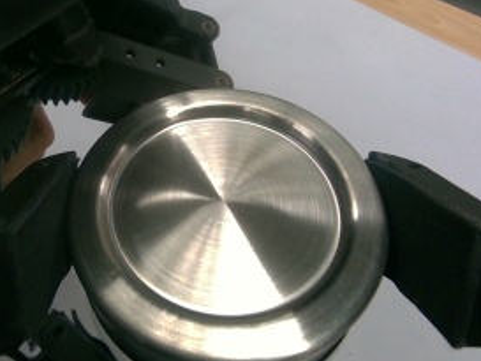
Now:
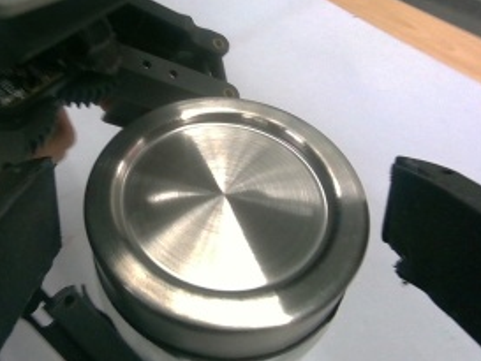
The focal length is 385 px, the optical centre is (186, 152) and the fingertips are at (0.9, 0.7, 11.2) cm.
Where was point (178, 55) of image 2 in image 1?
[165, 41]
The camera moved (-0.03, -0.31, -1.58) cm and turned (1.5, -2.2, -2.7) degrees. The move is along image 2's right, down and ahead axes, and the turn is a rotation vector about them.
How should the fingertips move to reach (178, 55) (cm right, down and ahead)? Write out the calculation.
In image 1: (165, 41)
Lens distortion: small
With the camera's turn undone = (165, 41) rotated by (-1.5, 2.2, 2.7) degrees = (185, 51)
Shift in x = 185 - 178 = 7 px, too small to triangulate
Depth: about 17.8 cm
Right of the camera = (x - centre x) * depth / focal length = (178 - 186) * 17.8 / 385 = -0.4 cm
Down from the camera = (y - centre y) * depth / focal length = (55 - 152) * 17.8 / 385 = -4.5 cm
From the fingertips = (right, down, depth) - fingertips = (-0.4, -4.5, 17.8) - (0.9, 0.7, 11.2) = (-1.3, -5.2, 6.6) cm
Is that point where the fingertips would close? no
